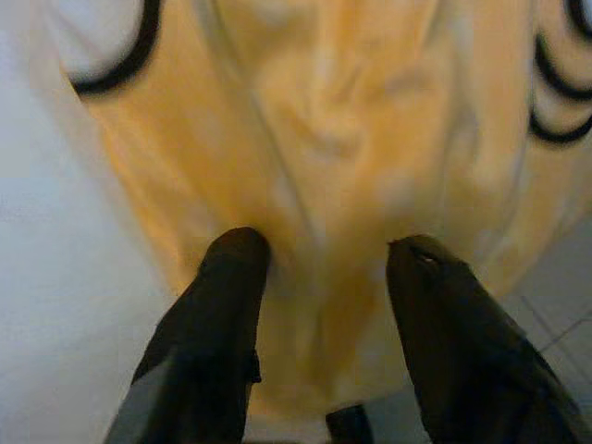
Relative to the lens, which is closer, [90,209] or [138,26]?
[138,26]

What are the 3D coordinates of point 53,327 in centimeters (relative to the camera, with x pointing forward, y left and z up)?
(12.5, 8.1, -3.5)

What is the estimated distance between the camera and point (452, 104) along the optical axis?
0.324ft

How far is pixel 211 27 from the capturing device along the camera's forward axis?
0.082 m

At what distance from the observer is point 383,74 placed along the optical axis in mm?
92

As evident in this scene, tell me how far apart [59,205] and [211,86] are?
0.204ft

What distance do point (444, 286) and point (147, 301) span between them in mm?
94

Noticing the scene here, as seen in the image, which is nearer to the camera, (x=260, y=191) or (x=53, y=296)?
(x=260, y=191)

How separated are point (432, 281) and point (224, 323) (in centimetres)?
4.0

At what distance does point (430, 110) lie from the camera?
9.7cm

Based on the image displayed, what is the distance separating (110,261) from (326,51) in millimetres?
90

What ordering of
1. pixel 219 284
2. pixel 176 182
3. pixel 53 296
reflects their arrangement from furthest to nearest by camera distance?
pixel 53 296 > pixel 176 182 > pixel 219 284

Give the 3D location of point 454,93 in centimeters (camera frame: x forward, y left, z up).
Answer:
(9.8, -4.1, 3.4)

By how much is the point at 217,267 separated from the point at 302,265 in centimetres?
3.2

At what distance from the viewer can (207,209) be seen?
3.81 inches

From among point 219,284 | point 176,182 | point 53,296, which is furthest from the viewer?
point 53,296

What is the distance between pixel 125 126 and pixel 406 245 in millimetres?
76

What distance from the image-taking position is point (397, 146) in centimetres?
9.6

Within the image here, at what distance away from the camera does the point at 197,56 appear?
8.5 cm

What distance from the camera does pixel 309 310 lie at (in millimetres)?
113

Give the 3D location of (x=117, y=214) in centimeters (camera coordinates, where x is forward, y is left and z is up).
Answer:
(11.1, 5.3, 0.2)

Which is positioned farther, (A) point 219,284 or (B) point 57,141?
(B) point 57,141

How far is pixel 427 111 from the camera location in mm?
97
